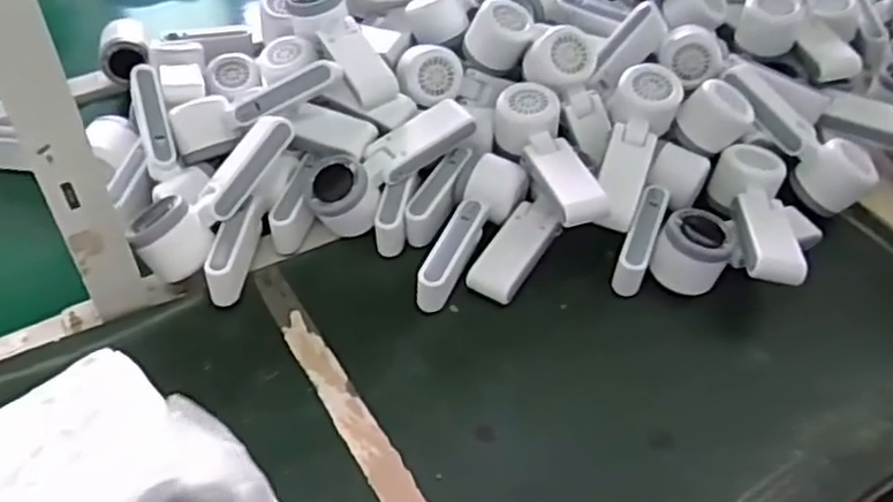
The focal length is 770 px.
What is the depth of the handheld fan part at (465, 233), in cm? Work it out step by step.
Endpoints: (511, 161), (421, 311)
Physical span ≈ 15.3 cm
Span in pixels = sqrt((511 - 421)^2 + (311 - 161)^2) = 175 px
Distance = focal length * physical span / span in pixels = 770 * 15.3 / 175 = 67.3 cm
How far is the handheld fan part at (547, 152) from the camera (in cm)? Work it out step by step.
Endpoints: (509, 86), (580, 225)
Physical span ≈ 13.7 cm
Span in pixels = sqrt((580 - 509)^2 + (225 - 86)^2) = 156 px
Distance = focal length * physical span / span in pixels = 770 * 13.7 / 156 = 67.6 cm
